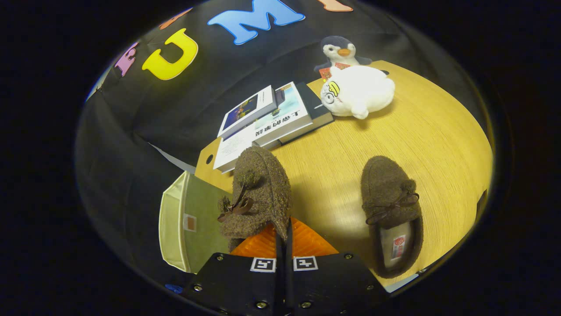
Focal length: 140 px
(1) does pixel (313, 123) sit closer to the lens than pixel (365, 242) does
Solution: No
(2) How far from the camera would you say pixel (289, 94) is? A rough figure will do.
Solution: It's roughly 41 centimetres from the lens.
(3) Tell me which of pixel (359, 182) and pixel (296, 195) sits nearer to the lens.
Solution: The nearer one is pixel (359, 182).
(4) What is the distance between the camera and pixel (215, 192)? A rough figure will do.
Solution: About 33 centimetres from the camera.
(5) what is distance of pixel (186, 244) to the camera
A rough figure will do.
Solution: It's 18 centimetres away.
(6) Q: distance between pixel (289, 94) and pixel (365, 242)? A rough figure will do.
Solution: The distance is about 49 centimetres.
(7) What distance is there between pixel (186, 244) and pixel (359, 182)? A rough figure will do.
Solution: It's about 36 centimetres.
